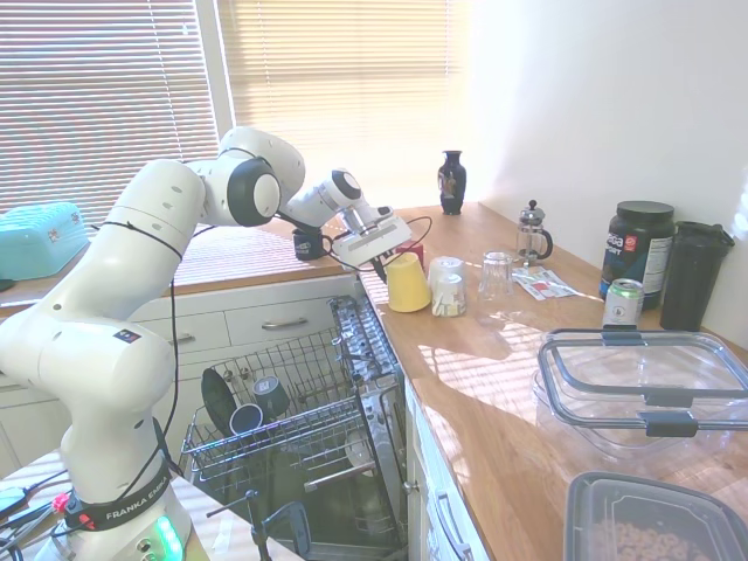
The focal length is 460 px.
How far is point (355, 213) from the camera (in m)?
1.15
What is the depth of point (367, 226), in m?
1.16
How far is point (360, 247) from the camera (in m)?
1.16
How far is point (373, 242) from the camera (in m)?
1.16
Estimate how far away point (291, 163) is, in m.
0.89
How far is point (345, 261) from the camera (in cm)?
114.1
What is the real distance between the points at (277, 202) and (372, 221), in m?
0.28
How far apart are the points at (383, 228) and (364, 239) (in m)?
0.06
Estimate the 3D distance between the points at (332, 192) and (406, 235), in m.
0.23
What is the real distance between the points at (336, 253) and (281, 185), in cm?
31.3
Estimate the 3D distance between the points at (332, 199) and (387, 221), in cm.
16.8
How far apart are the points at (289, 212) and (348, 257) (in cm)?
19.2
